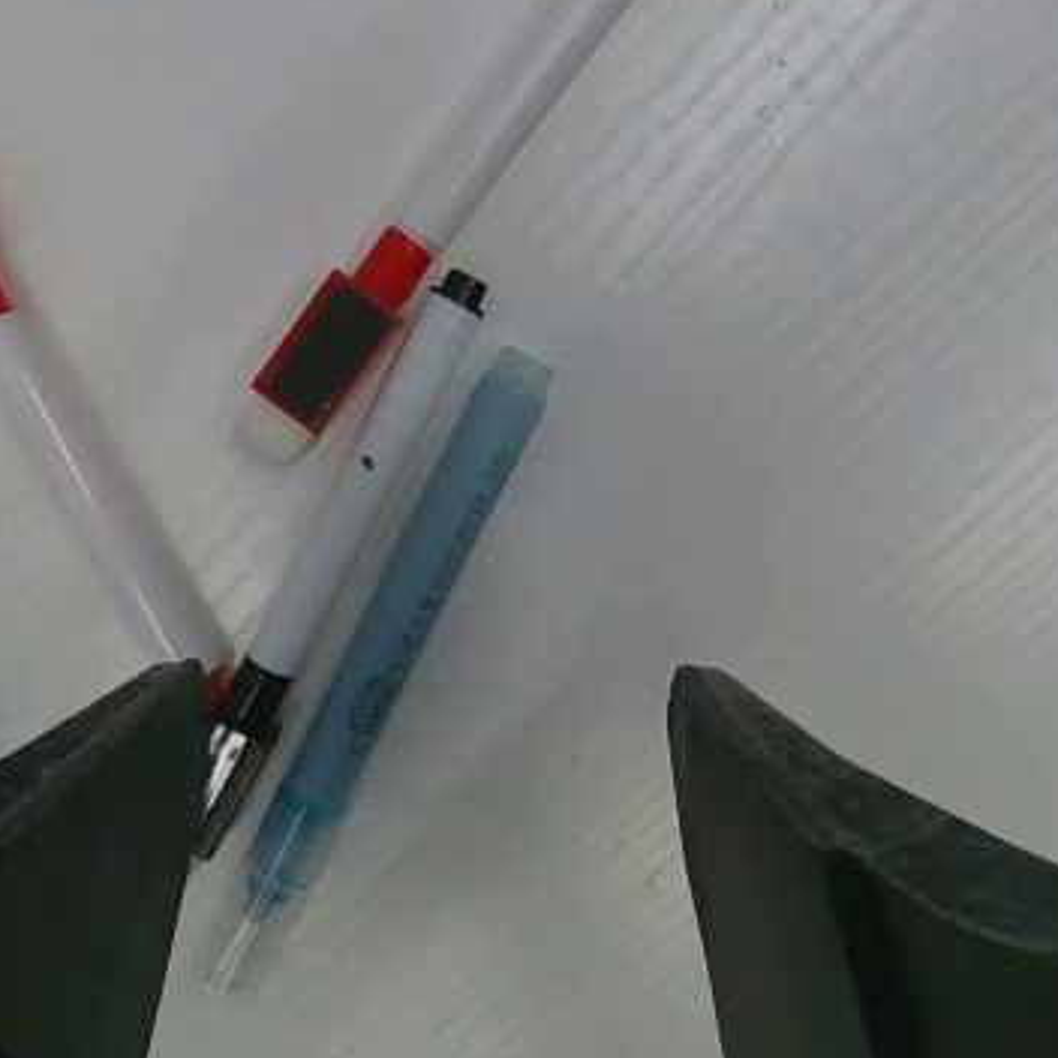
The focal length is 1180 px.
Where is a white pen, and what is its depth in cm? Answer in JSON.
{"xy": [431, 356], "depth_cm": 18.6}
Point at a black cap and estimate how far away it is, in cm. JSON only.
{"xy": [464, 290], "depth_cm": 18.5}
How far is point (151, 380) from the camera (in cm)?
19.4
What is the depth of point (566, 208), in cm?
18.9
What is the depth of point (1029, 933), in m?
0.065
